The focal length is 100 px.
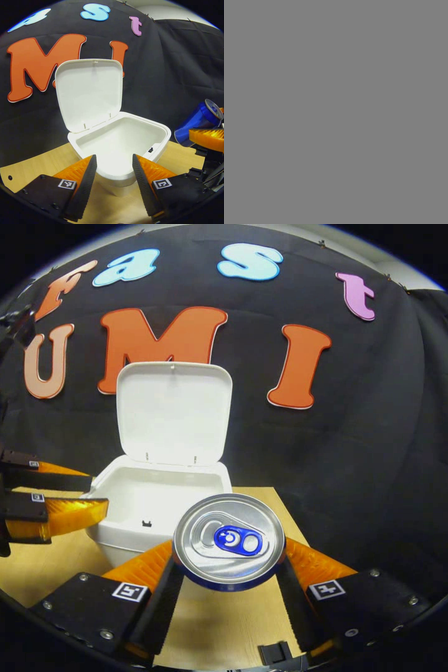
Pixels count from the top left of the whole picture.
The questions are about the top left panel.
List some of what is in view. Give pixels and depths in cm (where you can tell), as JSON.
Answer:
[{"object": "blue pop can", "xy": [197, 122]}, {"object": "wooden table", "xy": [38, 164], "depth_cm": 39.0}, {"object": "white desktop bin", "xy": [120, 146], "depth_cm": 37.5}]

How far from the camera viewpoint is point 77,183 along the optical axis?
65 mm

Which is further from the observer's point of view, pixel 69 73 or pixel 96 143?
pixel 96 143

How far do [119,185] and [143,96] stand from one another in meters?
0.728

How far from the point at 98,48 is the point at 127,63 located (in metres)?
0.246

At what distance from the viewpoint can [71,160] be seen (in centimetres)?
46.9

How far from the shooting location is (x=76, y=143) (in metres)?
0.226

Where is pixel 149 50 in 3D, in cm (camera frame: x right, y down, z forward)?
(28.2, -52.6, 57.9)

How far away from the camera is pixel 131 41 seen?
0.548 m

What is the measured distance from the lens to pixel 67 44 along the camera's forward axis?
12.58 inches

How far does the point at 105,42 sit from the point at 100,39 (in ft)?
0.136

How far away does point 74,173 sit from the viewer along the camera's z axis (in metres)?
0.081

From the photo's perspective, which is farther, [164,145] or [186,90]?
[186,90]

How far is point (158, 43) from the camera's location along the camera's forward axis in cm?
51.1

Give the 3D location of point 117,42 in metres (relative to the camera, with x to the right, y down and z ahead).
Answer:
(0.030, -0.503, 0.484)

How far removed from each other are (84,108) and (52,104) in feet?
0.918

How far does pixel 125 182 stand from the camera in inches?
4.79

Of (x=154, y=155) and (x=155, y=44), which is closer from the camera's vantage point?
(x=154, y=155)
